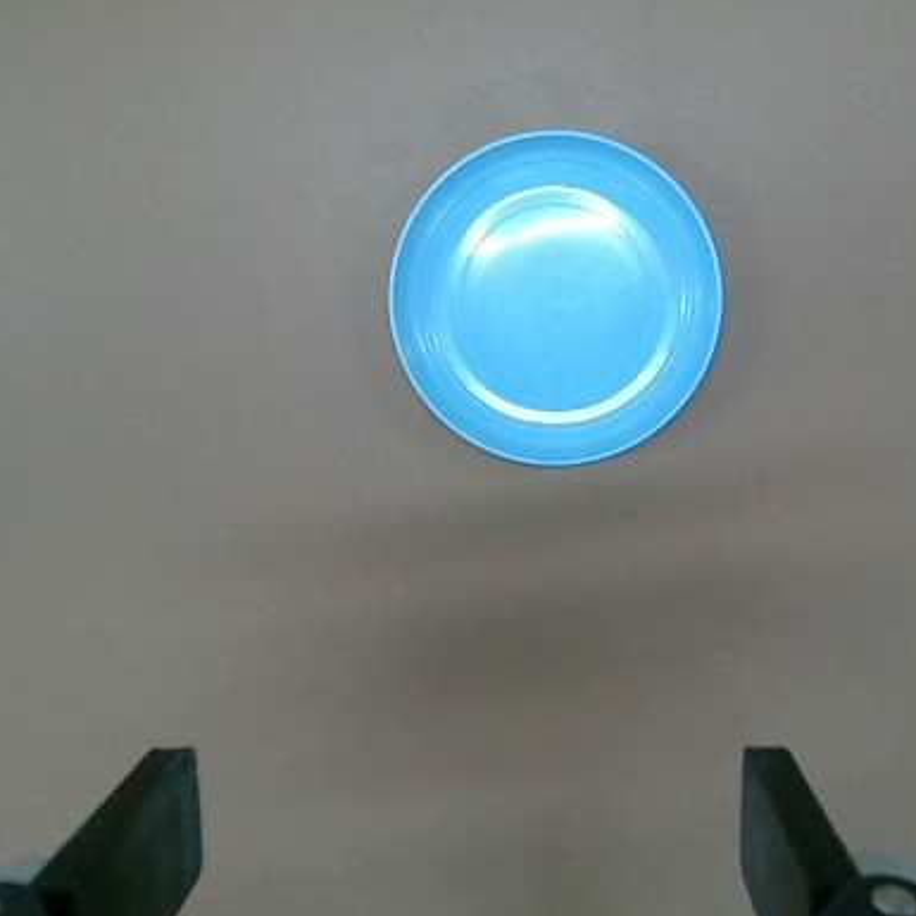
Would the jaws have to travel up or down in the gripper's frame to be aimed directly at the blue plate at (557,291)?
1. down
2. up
2.
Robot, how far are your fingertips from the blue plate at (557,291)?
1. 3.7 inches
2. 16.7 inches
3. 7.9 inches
2.
